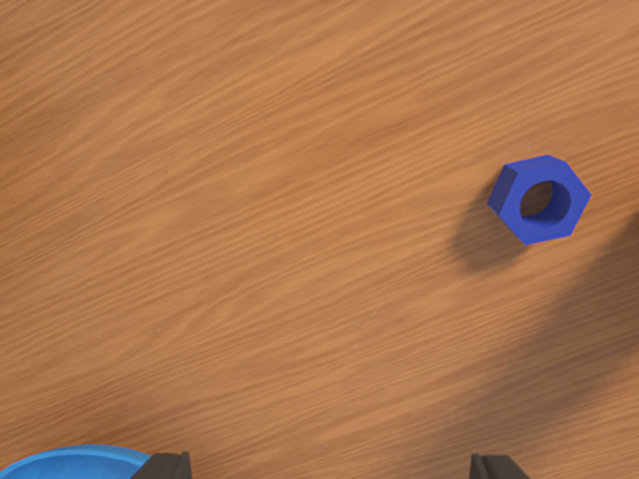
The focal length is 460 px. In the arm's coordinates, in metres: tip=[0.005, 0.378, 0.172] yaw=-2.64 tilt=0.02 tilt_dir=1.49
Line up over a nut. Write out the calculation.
Nut: pixel (557, 208)
Spot straight below the gripper: (331, 255)
Error right in the picture ≈ 0.098 m
Error up in the picture ≈ 0.025 m
Picture right, in the arm's axes = (cos(yaw), sin(yaw)) = (cos(-2.64), sin(-2.64)) = (-0.877, -0.481)
Picture up, in the arm's axes = (-sin(yaw), cos(yaw)) = (0.481, -0.877)
Move = error right × picture right + error up × picture up = 0.098 × (-0.877, -0.481) + 0.025 × (0.481, -0.877) = (-0.074, -0.069) m
New position = tip + move = (0.005, 0.378) + (-0.074, -0.069) = (-0.069, 0.309) m
Distance to move = √((-0.074)² + (-0.069)²) = 0.101 m
Lined up before moving (within 0.02 m)? 0.101 ≥ 0.02, so no
